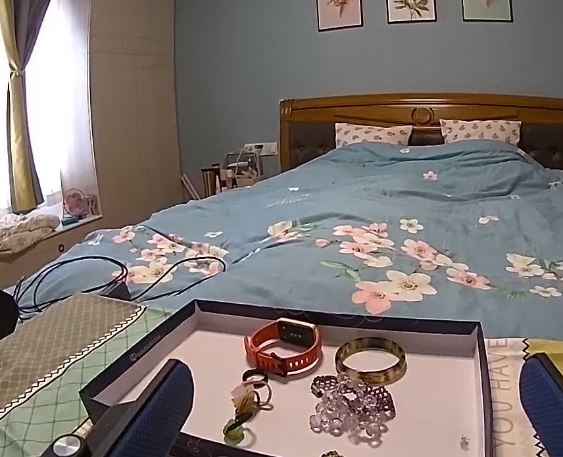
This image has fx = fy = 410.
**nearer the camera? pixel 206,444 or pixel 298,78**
pixel 206,444

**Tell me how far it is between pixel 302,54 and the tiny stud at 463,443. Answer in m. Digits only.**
2.57

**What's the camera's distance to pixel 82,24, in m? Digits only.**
2.19

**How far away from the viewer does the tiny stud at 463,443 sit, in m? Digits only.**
0.23

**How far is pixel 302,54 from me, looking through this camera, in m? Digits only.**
2.45

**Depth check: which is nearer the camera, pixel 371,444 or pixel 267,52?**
pixel 371,444

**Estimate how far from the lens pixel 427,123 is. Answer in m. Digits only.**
2.11

